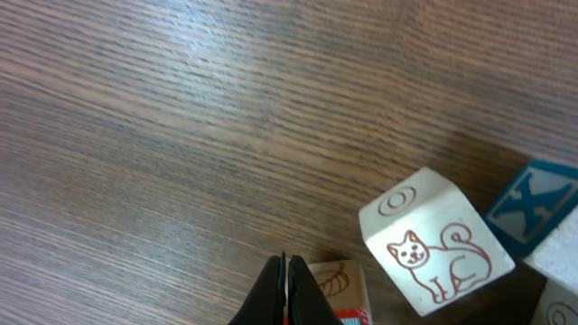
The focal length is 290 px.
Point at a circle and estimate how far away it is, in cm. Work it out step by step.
Location: (398, 199)
Edges: (378, 210), (415, 192)
Size in the image = sqrt((415 - 378)**2 + (210 - 192)**2) = 41 px
True size ~ 1.3 cm
Depth = focal length * true size / size in the image = 290 * 1.3 / 41 = 9.2 cm
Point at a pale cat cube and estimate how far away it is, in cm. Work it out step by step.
Location: (440, 254)
Edges: (388, 275), (475, 210)
Size in the image = sqrt((475 - 388)**2 + (275 - 210)**2) = 109 px
True size ~ 3.0 cm
Depth = focal length * true size / size in the image = 290 * 3.0 / 109 = 8.0 cm
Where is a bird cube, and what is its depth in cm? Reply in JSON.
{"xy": [536, 203], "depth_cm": 8.7}
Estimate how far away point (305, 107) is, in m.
0.112
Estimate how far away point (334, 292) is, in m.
0.104
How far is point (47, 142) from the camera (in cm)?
13.4
